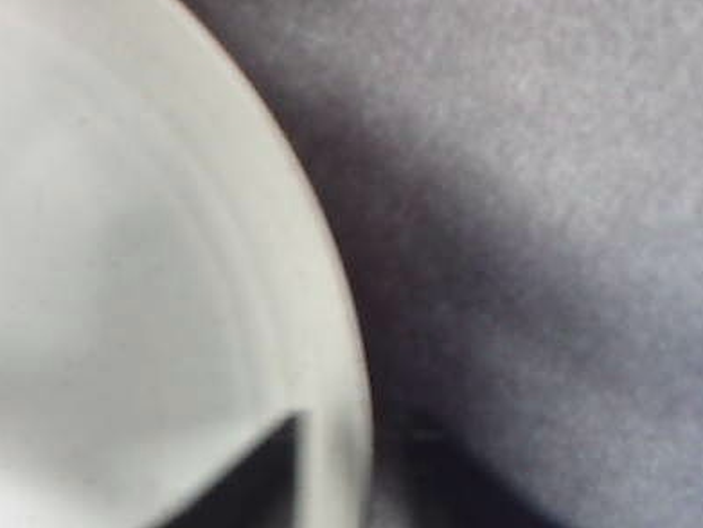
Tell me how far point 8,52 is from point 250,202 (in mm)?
49

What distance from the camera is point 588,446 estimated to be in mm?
140

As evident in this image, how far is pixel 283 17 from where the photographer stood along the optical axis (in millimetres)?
142

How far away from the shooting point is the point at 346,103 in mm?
142

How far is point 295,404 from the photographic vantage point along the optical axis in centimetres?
13.6

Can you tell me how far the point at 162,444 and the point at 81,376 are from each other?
0.02 m

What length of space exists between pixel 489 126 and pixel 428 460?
2.33 inches

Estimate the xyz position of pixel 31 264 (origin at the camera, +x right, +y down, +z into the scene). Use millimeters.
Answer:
(-56, 0, 144)

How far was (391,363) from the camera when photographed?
14.3 cm

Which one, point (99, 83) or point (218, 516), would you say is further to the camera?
point (99, 83)

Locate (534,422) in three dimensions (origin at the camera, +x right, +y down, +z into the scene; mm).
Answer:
(32, 28, 142)

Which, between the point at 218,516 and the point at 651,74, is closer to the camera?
the point at 218,516

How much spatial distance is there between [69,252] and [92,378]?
0.074 ft

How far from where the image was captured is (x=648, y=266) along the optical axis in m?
0.14

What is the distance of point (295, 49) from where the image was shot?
5.60 inches

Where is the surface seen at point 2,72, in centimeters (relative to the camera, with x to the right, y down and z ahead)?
(-5.9, -3.3, 14.0)

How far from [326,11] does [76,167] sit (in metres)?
0.05

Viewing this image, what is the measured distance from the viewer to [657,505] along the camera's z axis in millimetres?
139

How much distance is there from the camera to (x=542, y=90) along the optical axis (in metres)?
0.14

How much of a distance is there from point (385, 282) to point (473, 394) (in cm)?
2.5
